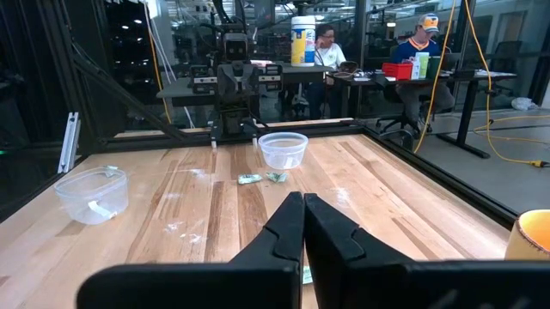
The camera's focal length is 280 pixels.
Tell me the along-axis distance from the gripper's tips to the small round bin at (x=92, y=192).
In the gripper's forward direction, the gap from the tips to the small round bin at (x=92, y=192) measures 251mm.
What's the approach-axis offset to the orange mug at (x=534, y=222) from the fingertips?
In the pointing direction, the distance still to close between the jaws and the orange mug at (x=534, y=222) is 101mm.
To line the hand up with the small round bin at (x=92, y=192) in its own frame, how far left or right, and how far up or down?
To line the gripper up with the small round bin at (x=92, y=192) in its own frame, it should move 278mm to the left and 131mm down.
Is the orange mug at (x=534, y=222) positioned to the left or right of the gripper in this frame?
In the photo, the orange mug at (x=534, y=222) is found to the right of the gripper.
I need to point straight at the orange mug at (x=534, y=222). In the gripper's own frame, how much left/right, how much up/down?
To line the gripper up with the orange mug at (x=534, y=222) in its own frame, it should move 202mm to the right and 78mm down.
